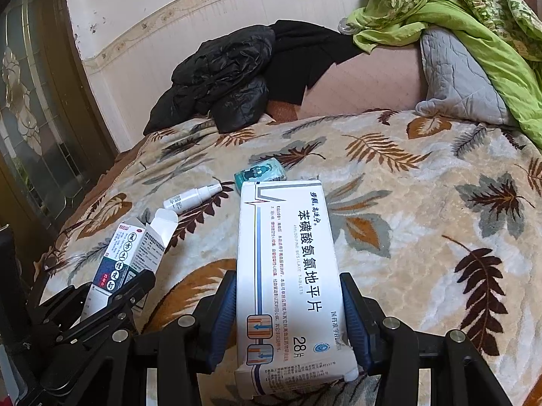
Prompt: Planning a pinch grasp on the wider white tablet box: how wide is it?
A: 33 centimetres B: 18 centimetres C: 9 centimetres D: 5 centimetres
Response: D: 5 centimetres

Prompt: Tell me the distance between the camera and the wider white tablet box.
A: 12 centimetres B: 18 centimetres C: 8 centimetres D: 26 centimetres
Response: A: 12 centimetres

